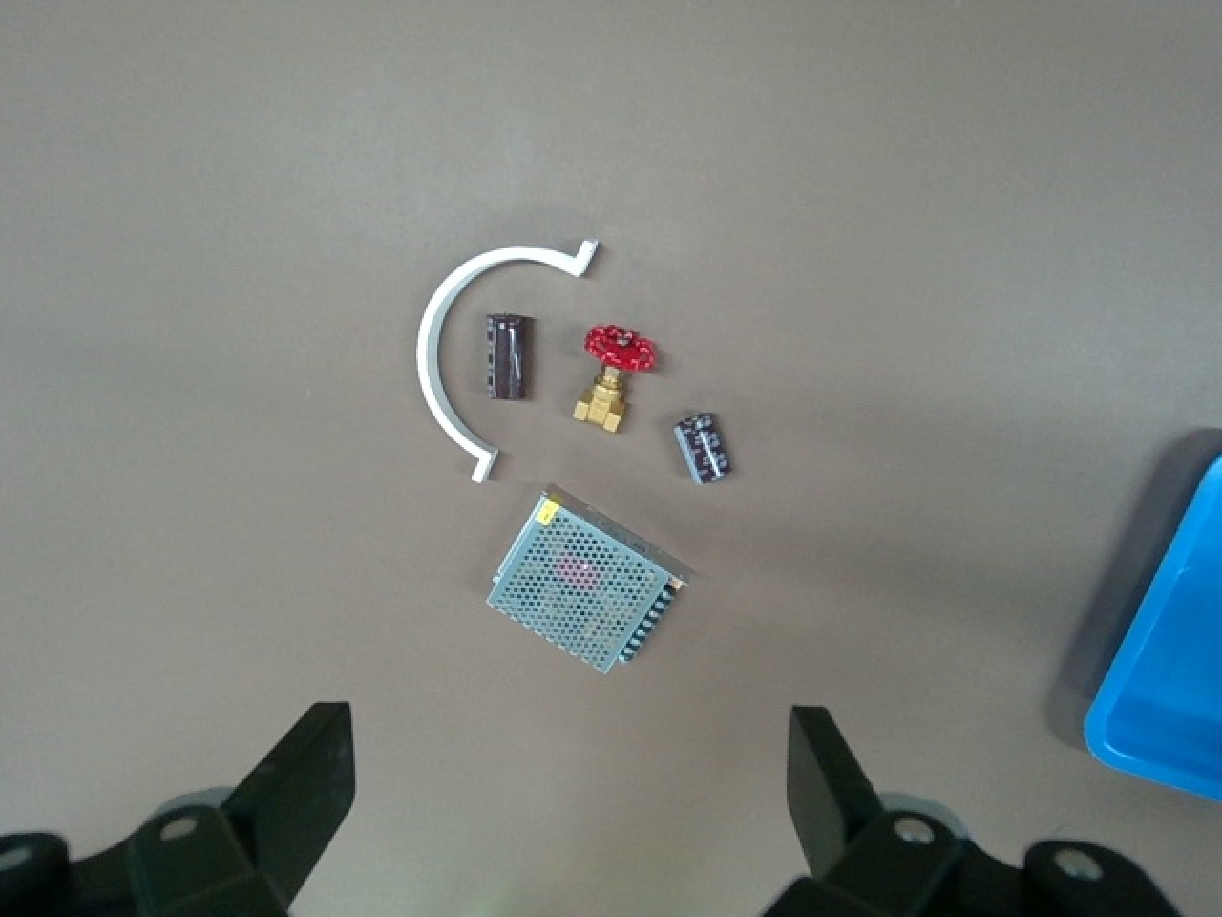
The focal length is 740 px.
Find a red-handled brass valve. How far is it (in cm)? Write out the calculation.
Pixel: (621, 348)
Endpoints: (601, 425), (625, 328)
Span in pixels = sqrt((625 - 601)^2 + (425 - 328)^2) = 100 px
Real span ≈ 7.2 cm
Depth = focal length * real span / span in pixels = 740 * 7.2 / 100 = 53.3 cm
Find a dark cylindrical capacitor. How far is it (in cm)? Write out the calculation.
Pixel: (506, 329)
Endpoints: (507, 314), (507, 398)
Span in pixels = 398 - 314 = 84 px
Real span ≈ 6.1 cm
Depth = focal length * real span / span in pixels = 740 * 6.1 / 84 = 53.7 cm
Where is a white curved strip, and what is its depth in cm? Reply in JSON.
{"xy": [575, 266], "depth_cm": 52.5}
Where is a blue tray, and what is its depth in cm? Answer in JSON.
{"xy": [1156, 711], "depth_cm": 56.9}
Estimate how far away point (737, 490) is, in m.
0.571
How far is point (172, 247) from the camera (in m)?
0.578
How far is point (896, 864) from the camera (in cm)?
9.7
